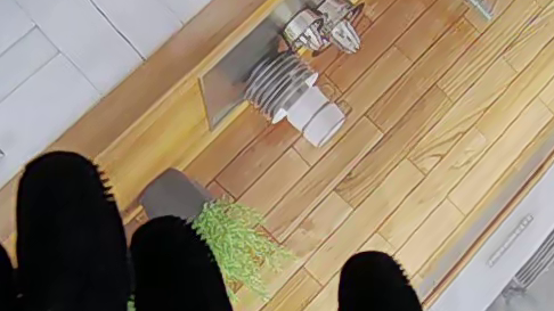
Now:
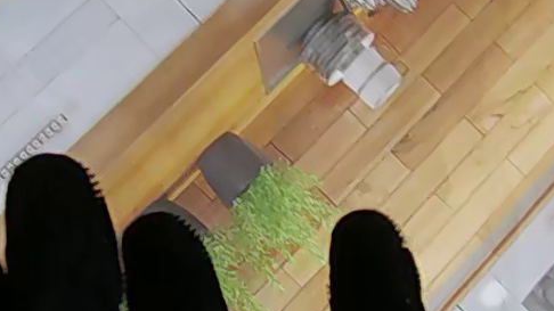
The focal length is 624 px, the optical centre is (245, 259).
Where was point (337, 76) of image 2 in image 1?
[282, 114]
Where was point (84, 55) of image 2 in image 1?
[24, 88]
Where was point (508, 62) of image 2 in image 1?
[448, 103]
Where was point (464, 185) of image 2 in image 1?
[406, 223]
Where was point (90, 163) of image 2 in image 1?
hidden
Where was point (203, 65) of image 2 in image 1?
[146, 101]
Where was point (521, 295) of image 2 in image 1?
out of view
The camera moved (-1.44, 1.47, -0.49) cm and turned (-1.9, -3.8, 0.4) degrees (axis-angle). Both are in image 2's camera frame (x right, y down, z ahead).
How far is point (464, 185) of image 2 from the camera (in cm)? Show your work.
Same point in image 1: (406, 223)
Lens distortion: small
Without the rotation = (406, 223) rotated by (1.9, 3.8, -0.4) degrees = (451, 200)
Shift in y = 200 - 185 = 15 px
Pixels from centre = 200 - 259 = -59 px
Depth = (focal length × move down - pixels from centre × move ahead) / shift = (624 × 1.47 - (-59) × (-0.49)) / 15 = (917.28 - 28.91) / 15 = 888.37 / 15 = 59.2 cm
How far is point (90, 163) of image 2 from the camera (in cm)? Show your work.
Same point in image 1: hidden, so can't triangulate
Depth ≈ 53.1 cm
